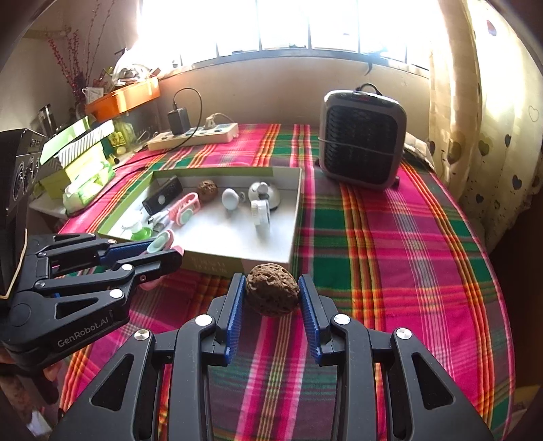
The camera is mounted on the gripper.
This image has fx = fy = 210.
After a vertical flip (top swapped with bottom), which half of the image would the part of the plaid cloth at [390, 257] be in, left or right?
right
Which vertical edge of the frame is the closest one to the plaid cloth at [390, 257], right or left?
right
